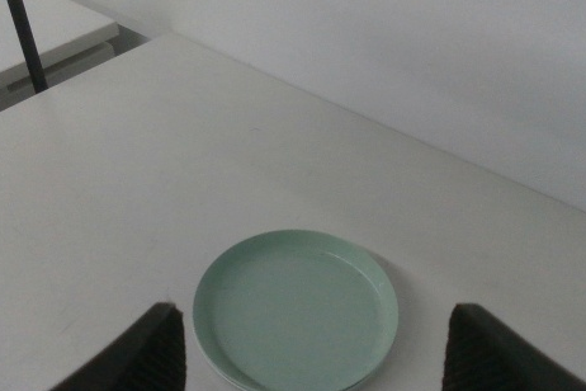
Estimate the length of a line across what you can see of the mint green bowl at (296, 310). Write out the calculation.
True span ≈ 18.6 cm
Edges: (199, 284), (390, 348)
Span in the image = √((390 - 199)² + (348 - 284)²) = 201 px
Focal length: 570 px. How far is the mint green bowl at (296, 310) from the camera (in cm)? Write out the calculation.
Depth = focal length · true span / span in the image = 570 · 18.6 / 201 = 52.7 cm
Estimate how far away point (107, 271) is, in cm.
57.7
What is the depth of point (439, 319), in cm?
53.7
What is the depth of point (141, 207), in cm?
64.2
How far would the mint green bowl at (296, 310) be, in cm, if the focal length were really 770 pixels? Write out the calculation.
Depth = focal length · true span / span in the image = 770 · 18.6 / 201 = 71.3 cm
